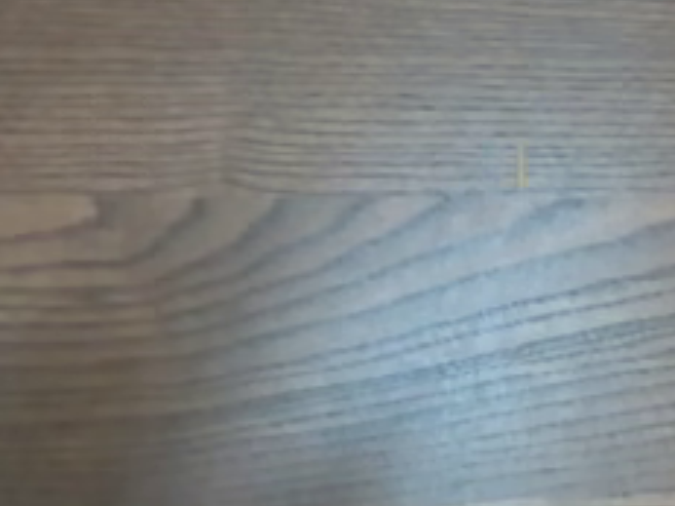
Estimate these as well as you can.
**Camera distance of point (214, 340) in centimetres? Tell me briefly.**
Close to 35.9 cm.

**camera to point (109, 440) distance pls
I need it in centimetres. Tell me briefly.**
Close to 35.1 cm.

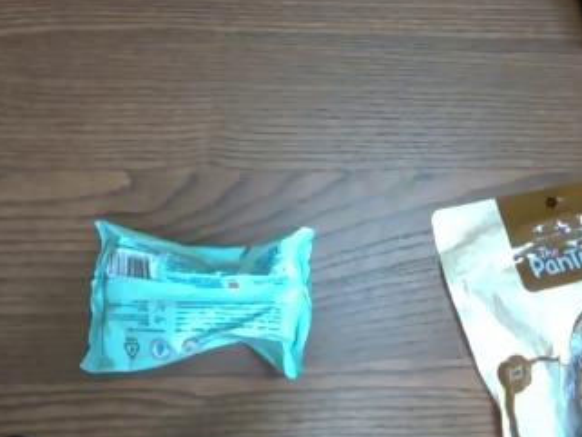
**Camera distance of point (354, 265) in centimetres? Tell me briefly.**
Close to 36.4 cm.

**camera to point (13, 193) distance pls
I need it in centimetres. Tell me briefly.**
Close to 35.7 cm.

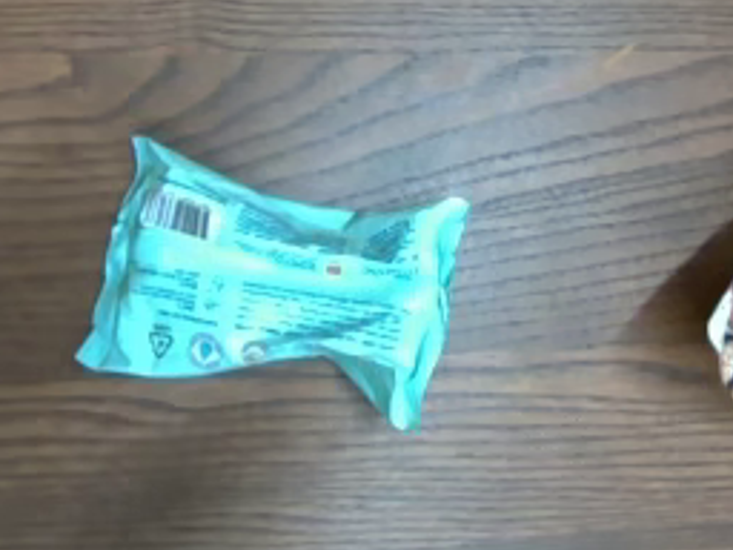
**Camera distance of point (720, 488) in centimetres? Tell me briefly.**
Close to 38.1 cm.

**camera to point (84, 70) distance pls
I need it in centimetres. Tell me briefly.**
Close to 35.2 cm.

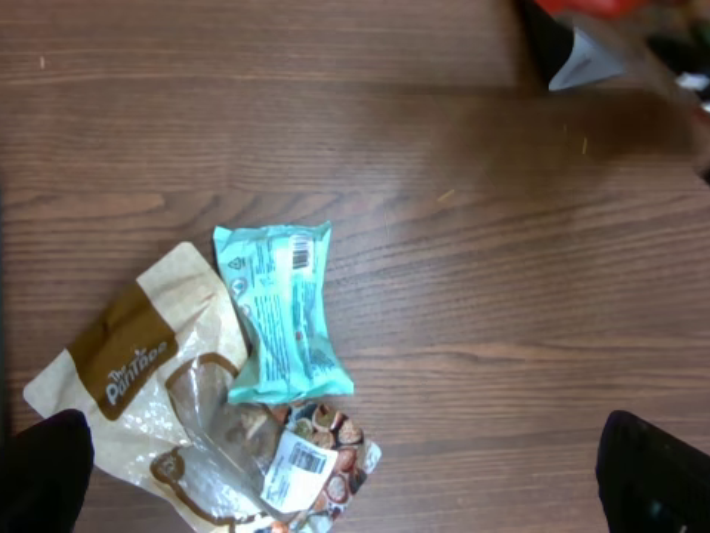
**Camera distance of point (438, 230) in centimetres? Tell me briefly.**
Close to 38.5 cm.

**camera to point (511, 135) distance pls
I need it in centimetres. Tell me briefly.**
Close to 40.4 cm.

